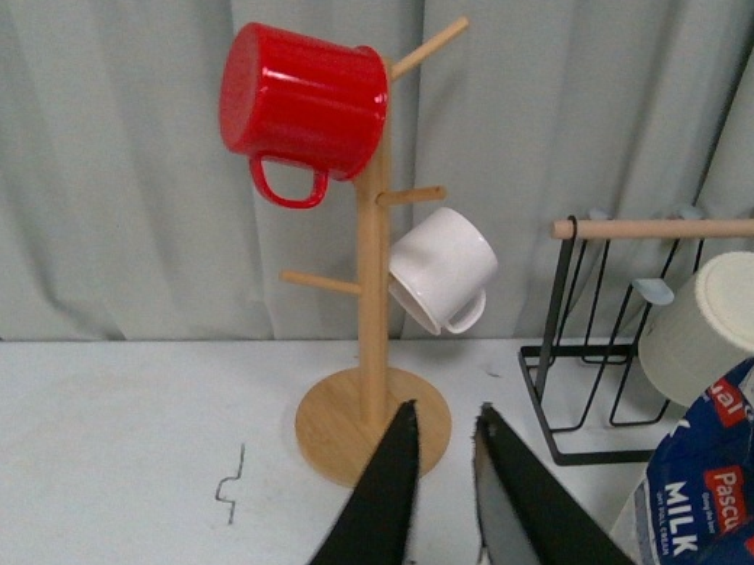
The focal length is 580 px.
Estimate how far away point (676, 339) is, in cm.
38.8
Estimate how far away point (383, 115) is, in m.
0.306
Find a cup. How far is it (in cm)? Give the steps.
Location: (303, 99)
Edge pixels: (220, 104), (378, 138)
Span in the image = √((378 - 220)² + (138 - 104)²) = 162 px
Physical span ≈ 8.6 cm
Depth = focal length × physical span / span in the image = 580 × 8.6 / 162 = 30.8 cm
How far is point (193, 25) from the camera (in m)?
0.380
